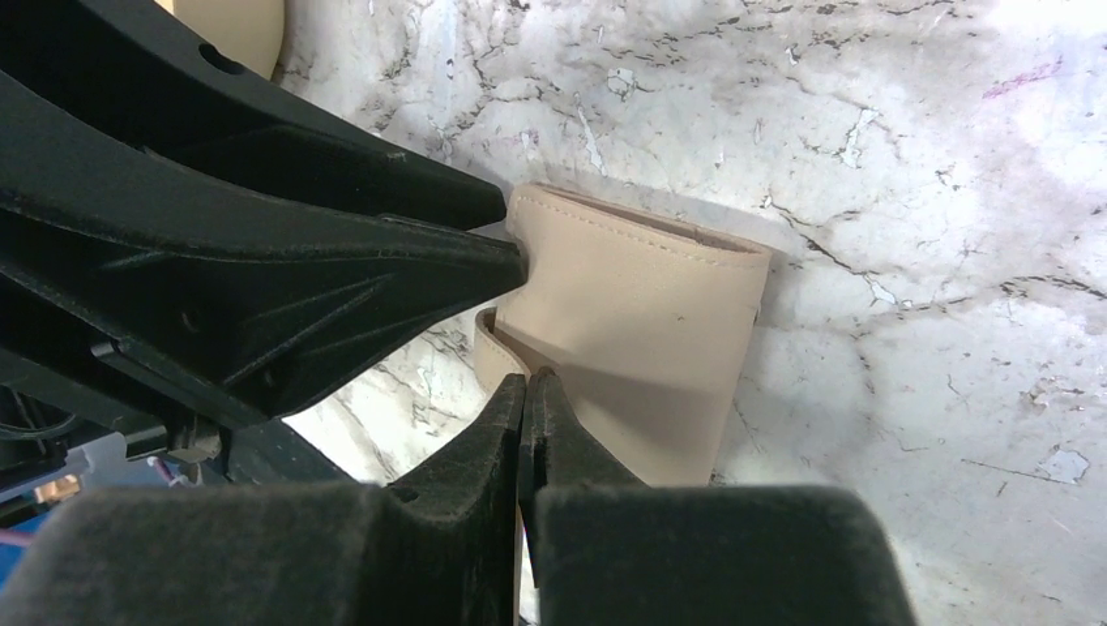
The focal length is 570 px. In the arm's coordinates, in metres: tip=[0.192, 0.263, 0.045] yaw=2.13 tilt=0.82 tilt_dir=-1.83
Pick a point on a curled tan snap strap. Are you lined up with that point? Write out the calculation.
Curled tan snap strap: at (628, 313)
Spot straight below the gripper: (564, 368)
Error right in the picture ≈ 0.019 m
Error up in the picture ≈ 0.020 m
Picture right, in the arm's axes = (cos(yaw), sin(yaw)) = (cos(2.13), sin(2.13)) = (-0.531, 0.848)
Picture up, in the arm's axes = (-sin(yaw), cos(yaw)) = (-0.848, -0.531)
Move = error right · picture right + error up · picture up = 0.019 · (-0.531, 0.848) + 0.020 · (-0.848, -0.531) = (-0.027, 0.005) m
New position = tip + move = (0.192, 0.263) + (-0.027, 0.005) = (0.165, 0.268) m
Distance to move = √((-0.027)² + 0.005²) = 0.027 m
Lined up (within 0.02 m)? 0.027 ≥ 0.02, so no
